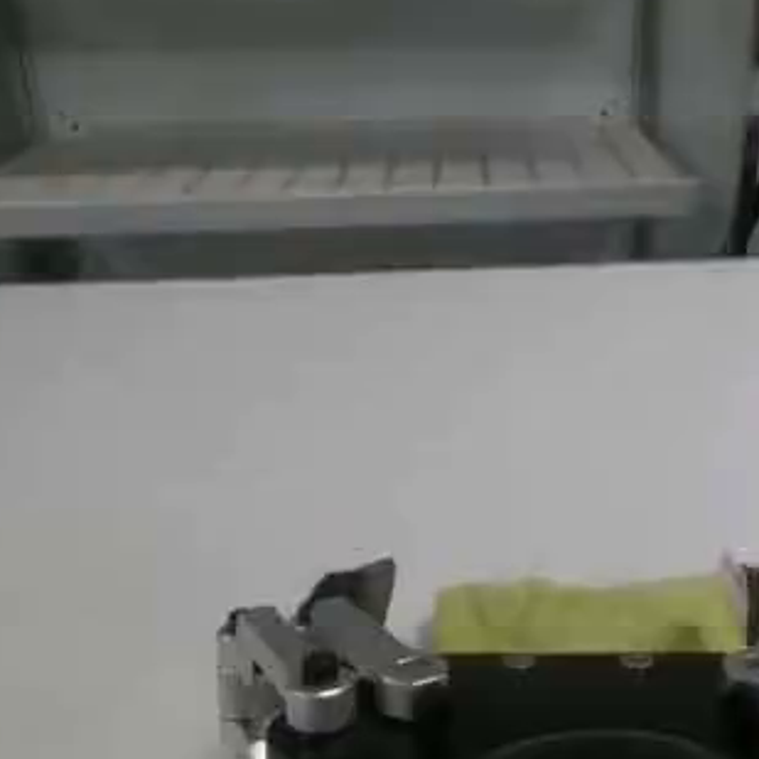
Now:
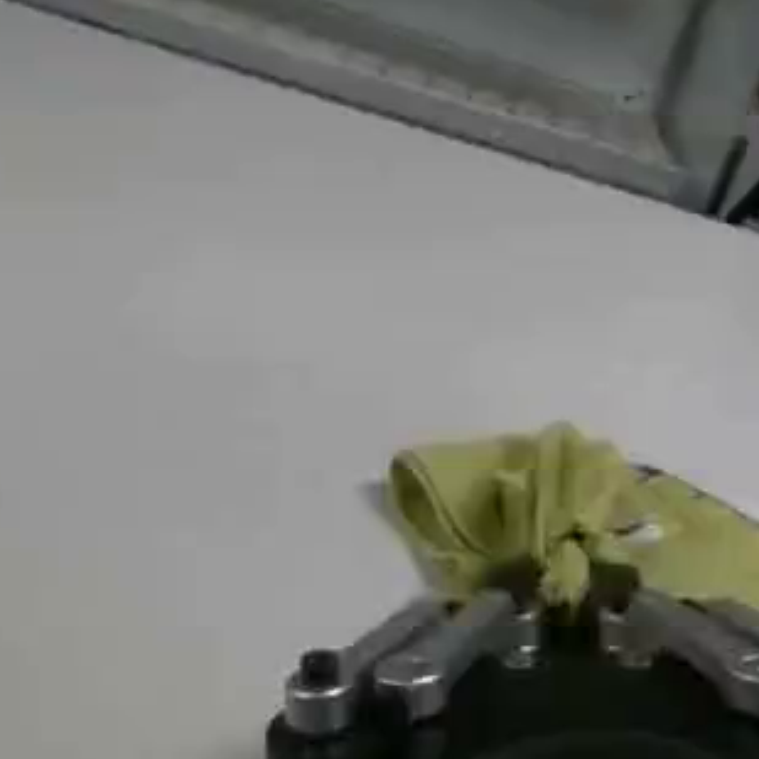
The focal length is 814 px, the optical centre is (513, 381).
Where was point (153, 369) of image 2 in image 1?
out of view
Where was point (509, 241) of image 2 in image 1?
[542, 422]
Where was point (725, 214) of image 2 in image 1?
[751, 201]
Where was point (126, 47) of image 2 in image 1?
[16, 300]
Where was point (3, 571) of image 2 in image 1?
out of view
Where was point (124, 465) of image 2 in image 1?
out of view
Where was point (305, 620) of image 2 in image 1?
out of view
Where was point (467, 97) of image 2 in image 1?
[434, 179]
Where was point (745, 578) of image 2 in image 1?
out of view
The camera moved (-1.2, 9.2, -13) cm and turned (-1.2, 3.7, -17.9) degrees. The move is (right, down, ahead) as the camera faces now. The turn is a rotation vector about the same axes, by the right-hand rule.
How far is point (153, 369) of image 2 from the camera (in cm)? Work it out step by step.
Match in image 1: out of view, so can't triangulate
Depth by eye ~ 27.1 cm
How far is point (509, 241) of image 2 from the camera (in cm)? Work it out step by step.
Match in image 1: (542, 422)
Lens distortion: small
Corrected for the turn = (542, 422) rotated by (1.2, -3.7, 17.9) degrees = (479, 404)
Shift in y = 404 - 241 = 163 px
Pixels from centre = 404 - 381 = 23 px
Depth = (focal length * move down - pixels from centre * move ahead) / shift = (814 * 9.2 - 23 * (-13)) / 163 = (7488.8 - (-299)) / 163 = 7787.8 / 163 = 47.8 cm
